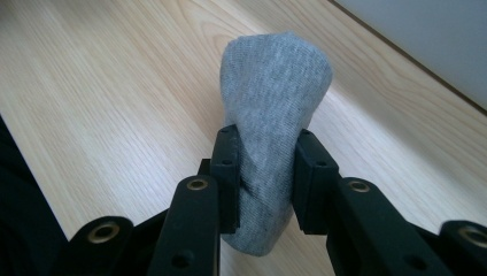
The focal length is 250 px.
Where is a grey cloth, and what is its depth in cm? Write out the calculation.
Pixel: (276, 74)
Edge pixels: (276, 35), (276, 240)
Size in pixels = 240 − 35 = 205 px
True size ≈ 7.6 cm
Distance from the camera = focal length × true size / size in pixels = 250 × 7.6 / 205 = 9.3 cm
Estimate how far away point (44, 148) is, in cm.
14.9
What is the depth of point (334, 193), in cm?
7.4
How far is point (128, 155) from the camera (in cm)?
14.4
